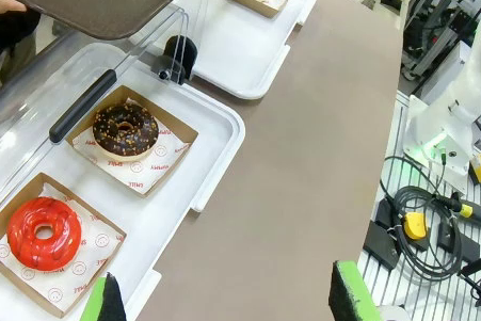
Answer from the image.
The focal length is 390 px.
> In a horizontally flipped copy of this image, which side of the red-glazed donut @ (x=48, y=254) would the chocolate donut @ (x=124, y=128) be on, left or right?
left
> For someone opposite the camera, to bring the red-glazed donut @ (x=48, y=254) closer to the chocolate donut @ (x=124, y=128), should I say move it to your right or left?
left
